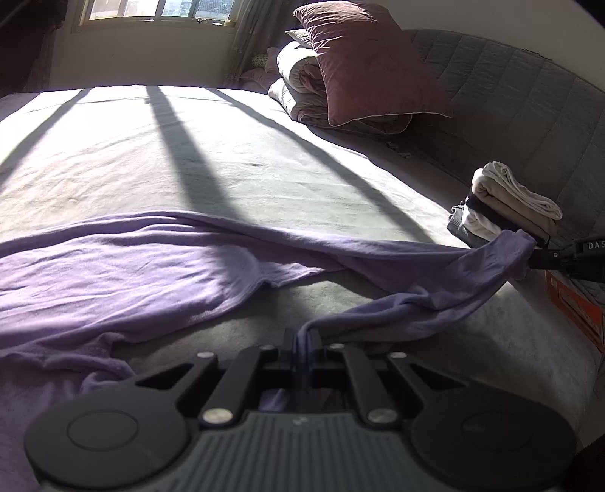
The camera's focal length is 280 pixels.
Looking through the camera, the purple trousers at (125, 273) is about 21.0 cm away.
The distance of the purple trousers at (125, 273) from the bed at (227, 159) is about 32.2 cm.
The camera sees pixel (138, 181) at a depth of 33.1 cm.
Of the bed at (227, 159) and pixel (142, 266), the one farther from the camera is the bed at (227, 159).
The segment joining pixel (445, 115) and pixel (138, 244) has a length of 95.0 cm.
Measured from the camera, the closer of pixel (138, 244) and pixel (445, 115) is pixel (138, 244).
